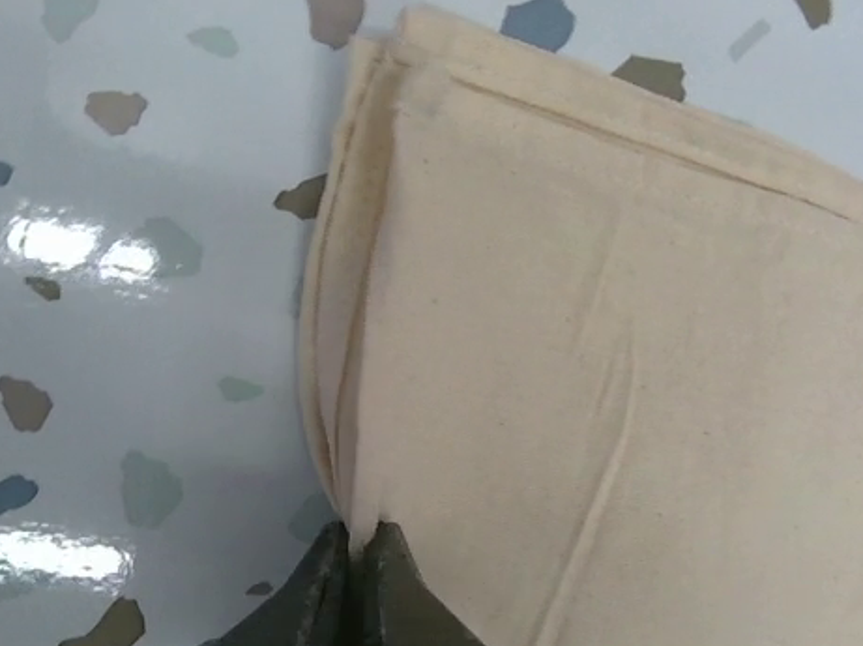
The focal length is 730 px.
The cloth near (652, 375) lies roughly 6.9 cm from the fingertips.
